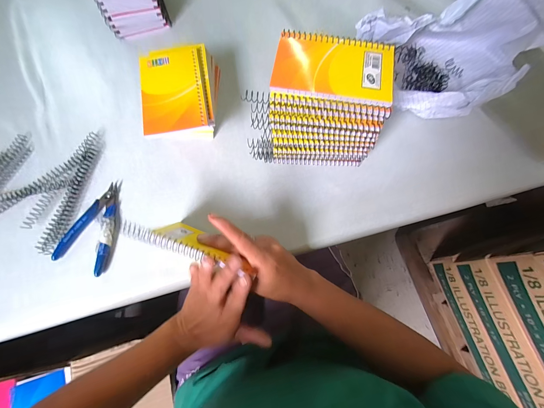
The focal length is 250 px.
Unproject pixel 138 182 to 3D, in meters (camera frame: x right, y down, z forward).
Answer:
(-0.196, -0.032, 0.366)

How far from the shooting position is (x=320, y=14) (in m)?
0.45

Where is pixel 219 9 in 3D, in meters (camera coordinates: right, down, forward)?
(-0.098, -0.365, 0.465)

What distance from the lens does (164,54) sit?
35.3cm

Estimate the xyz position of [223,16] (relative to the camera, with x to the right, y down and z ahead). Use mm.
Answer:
(-90, -347, 459)

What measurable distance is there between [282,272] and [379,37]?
0.39m

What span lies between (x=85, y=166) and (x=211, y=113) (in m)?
0.21

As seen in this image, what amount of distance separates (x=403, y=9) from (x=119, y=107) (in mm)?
528

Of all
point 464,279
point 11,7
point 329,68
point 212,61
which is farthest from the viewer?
point 464,279

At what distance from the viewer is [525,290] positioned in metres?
0.60

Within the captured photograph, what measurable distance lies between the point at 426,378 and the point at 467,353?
848mm

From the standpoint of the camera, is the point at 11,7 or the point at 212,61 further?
the point at 11,7

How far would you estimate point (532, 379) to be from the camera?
63.6 cm

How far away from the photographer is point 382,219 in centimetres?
34.9

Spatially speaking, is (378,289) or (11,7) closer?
(11,7)

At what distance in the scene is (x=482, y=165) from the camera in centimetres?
37.0

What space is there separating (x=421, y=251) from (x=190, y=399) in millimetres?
925

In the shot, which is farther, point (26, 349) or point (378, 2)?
point (26, 349)

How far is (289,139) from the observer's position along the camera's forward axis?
316 mm

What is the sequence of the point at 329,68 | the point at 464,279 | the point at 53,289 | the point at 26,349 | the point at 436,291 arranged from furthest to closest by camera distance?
1. the point at 436,291
2. the point at 464,279
3. the point at 26,349
4. the point at 53,289
5. the point at 329,68

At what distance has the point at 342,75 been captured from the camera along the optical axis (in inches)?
10.63

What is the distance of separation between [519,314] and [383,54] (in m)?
0.76

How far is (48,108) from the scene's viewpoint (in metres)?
0.40
